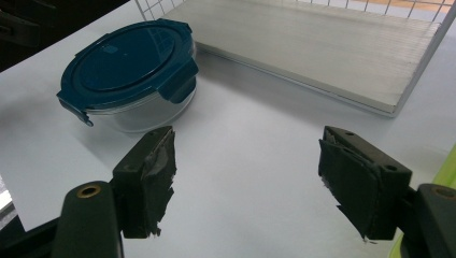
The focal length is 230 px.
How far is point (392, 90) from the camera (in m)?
0.224
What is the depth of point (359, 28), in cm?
29.3
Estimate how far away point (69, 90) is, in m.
0.230
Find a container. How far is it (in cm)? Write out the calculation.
Location: (129, 65)
Edge pixels: (58, 92), (197, 66)
Size in pixels = √((197 - 58)² + (92 - 66)²) = 141 px
Actual size ≈ 14.2 cm
Distance from the camera = focal length × actual size / size in pixels = 230 × 14.2 / 141 = 23.2 cm
